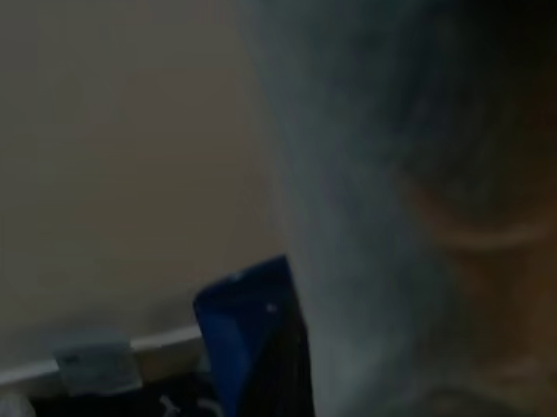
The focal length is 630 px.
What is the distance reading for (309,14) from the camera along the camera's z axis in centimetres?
5.6

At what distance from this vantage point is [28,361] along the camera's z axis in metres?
0.722

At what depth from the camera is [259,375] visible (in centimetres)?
7.8

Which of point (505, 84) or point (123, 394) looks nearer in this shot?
point (505, 84)

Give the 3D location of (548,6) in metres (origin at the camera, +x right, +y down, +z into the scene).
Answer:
(0.021, -0.016, 0.048)

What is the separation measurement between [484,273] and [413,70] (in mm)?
20

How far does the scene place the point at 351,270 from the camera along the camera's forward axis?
0.203 ft

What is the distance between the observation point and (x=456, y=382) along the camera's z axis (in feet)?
0.191

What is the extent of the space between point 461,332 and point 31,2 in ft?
1.363

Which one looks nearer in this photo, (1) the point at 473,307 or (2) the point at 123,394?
(1) the point at 473,307

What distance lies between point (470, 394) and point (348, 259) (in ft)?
0.056

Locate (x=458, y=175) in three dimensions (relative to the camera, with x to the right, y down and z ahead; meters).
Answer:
(0.016, -0.003, 0.056)

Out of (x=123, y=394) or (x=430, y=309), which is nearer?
(x=430, y=309)

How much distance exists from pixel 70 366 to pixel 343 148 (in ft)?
2.397

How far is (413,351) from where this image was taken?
59 mm

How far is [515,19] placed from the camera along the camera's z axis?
48 mm

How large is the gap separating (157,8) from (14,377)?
1.615 ft

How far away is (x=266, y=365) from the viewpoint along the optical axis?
3.09 inches

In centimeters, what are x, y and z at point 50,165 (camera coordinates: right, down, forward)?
(-18.0, -3.4, 51.2)

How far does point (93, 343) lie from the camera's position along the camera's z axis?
28.22 inches
